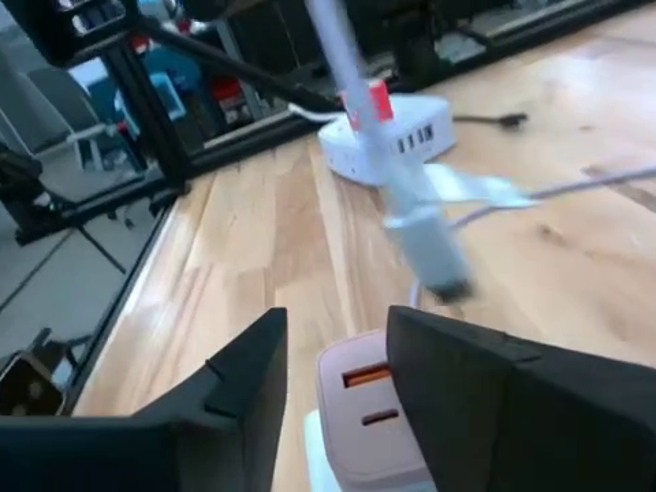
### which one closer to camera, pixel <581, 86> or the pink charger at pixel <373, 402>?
the pink charger at pixel <373, 402>

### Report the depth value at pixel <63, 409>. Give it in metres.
0.252 metres

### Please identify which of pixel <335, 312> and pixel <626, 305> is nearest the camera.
pixel <626, 305>

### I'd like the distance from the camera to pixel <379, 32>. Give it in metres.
0.602 metres

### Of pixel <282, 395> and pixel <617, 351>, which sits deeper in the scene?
pixel <617, 351>

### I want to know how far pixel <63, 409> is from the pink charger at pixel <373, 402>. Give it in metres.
0.236 metres

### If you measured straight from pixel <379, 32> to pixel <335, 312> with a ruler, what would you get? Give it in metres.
0.477 metres

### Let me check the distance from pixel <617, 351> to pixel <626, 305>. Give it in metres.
0.029 metres

